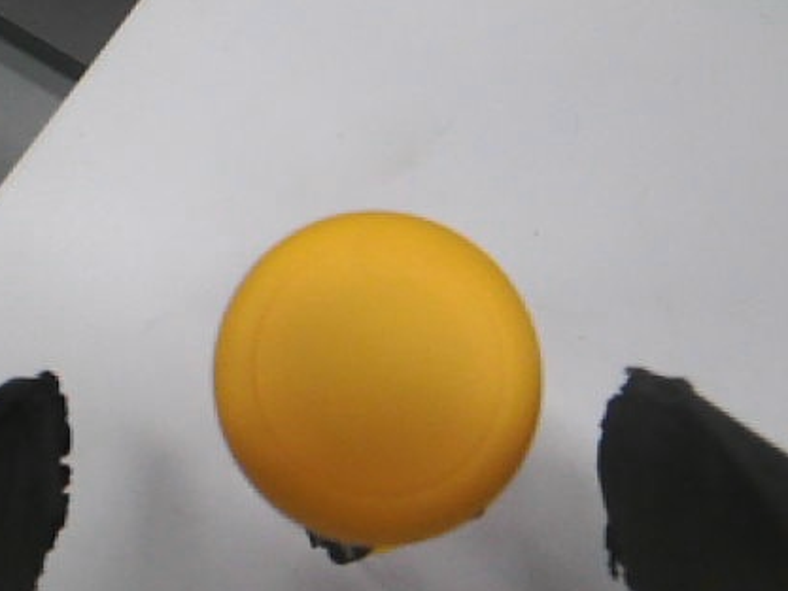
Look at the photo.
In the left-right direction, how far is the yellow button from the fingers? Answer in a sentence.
It's 0.005 metres right.
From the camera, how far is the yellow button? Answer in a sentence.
It's about 0.108 metres away.
